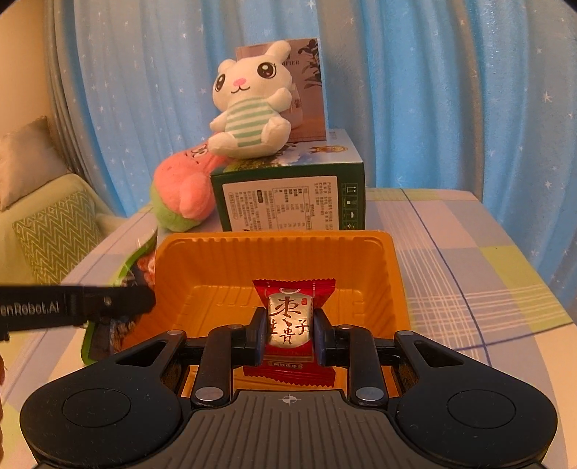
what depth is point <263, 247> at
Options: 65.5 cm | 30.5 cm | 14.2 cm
30.5 cm

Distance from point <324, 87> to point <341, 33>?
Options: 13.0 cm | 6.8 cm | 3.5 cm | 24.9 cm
13.0 cm

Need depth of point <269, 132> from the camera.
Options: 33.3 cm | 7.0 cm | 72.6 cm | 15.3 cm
33.3 cm

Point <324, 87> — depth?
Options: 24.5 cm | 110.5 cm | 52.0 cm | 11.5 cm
52.0 cm

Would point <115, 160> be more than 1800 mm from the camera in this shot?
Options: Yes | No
No

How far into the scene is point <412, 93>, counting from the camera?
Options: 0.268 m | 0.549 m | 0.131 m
0.549 m

